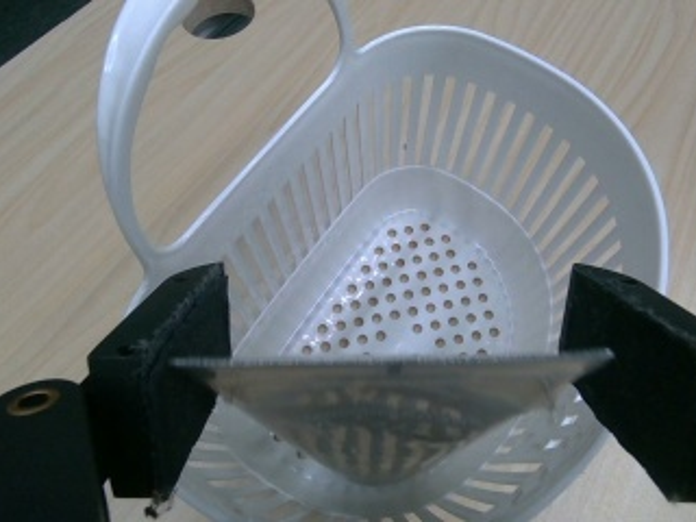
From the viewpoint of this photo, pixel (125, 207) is 10 cm away.
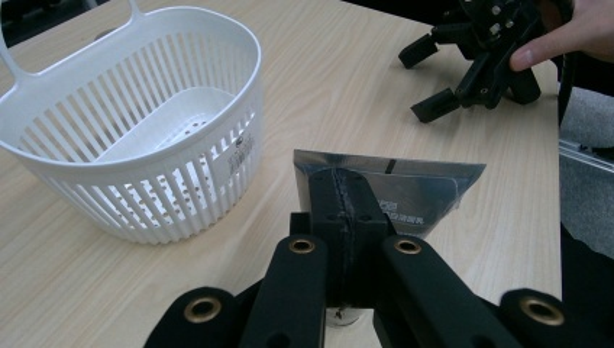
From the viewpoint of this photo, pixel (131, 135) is 25 cm away.
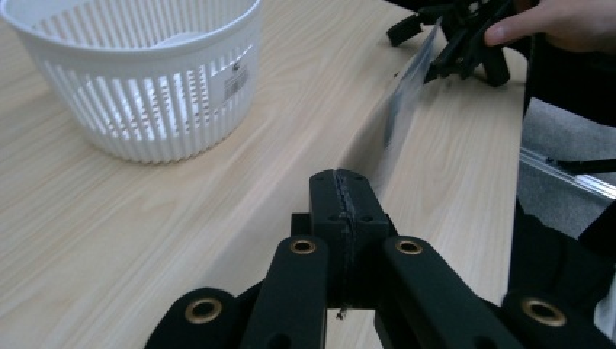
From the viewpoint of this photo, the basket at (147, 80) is 18 cm away.
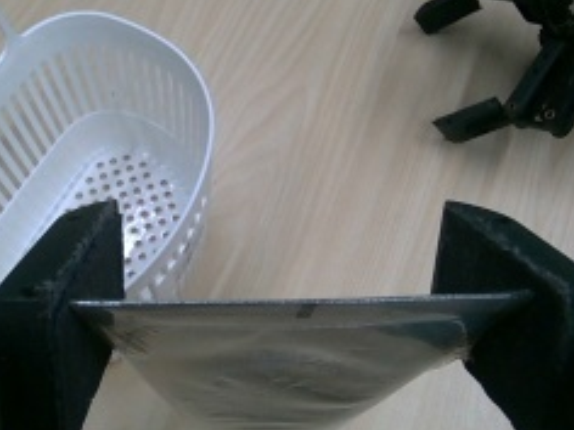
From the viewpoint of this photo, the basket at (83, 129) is 30 cm away.
